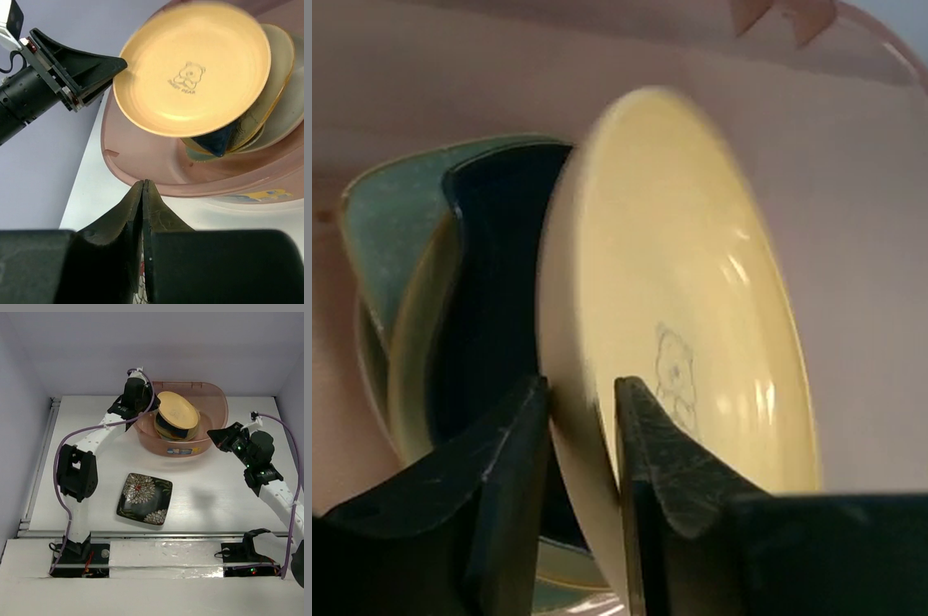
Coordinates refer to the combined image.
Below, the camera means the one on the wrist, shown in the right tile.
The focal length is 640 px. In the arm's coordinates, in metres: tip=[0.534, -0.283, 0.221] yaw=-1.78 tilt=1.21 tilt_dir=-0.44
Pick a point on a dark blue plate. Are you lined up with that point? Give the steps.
Dark blue plate: pixel (494, 275)
Going straight down, the gripper lands at: (579, 385)
Gap right in the picture ≈ 0.009 m, ignoring height (the point only appears left of the landing spot because of the viewpoint)
Gap up in the picture ≈ 0.053 m
Picture right, in the arm's axes = (cos(yaw), sin(yaw)) = (cos(-1.78), sin(-1.78)) = (-0.208, -0.978)
Picture up, in the arm's axes = (-sin(yaw), cos(yaw)) = (0.978, -0.208)
Move = gap right × picture right + gap up × picture up = 0.009 × (-0.208, -0.978) + 0.053 × (0.978, -0.208) = (0.050, -0.020) m
Goal = tip + move = (0.534, -0.283) + (0.050, -0.020) = (0.584, -0.303) m
Length of the move = √(0.050² + (-0.020)²) = 0.054 m
Lined up (within 0.02 m)? 0.054 ≥ 0.02, so no
